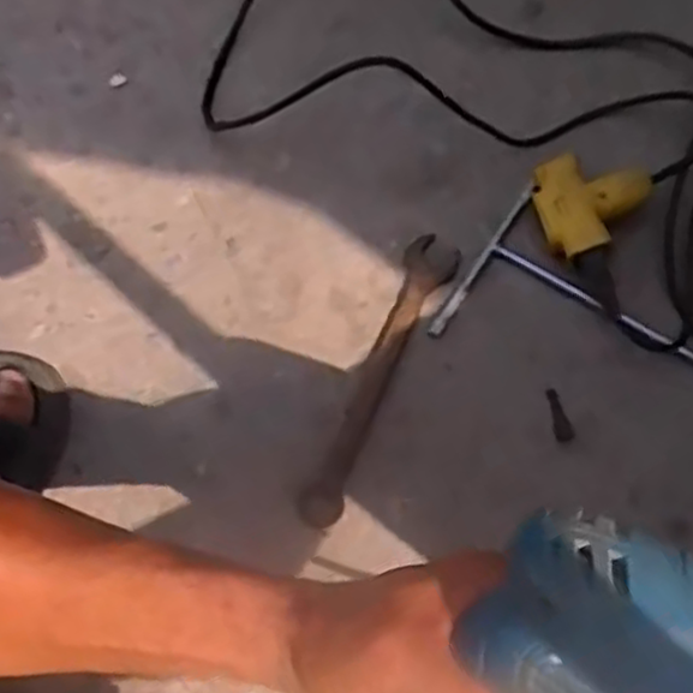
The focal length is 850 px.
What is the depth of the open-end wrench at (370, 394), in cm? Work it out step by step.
Edge pixels: (438, 244), (306, 524)
Physical size across the line of sight ≈ 24.2 cm
Apparent size = √((438 − 306)² + (524 − 244)²) = 310 px
Depth = focal length × physical size ÷ apparent size = 850 × 24.2 ÷ 310 = 66.4 cm
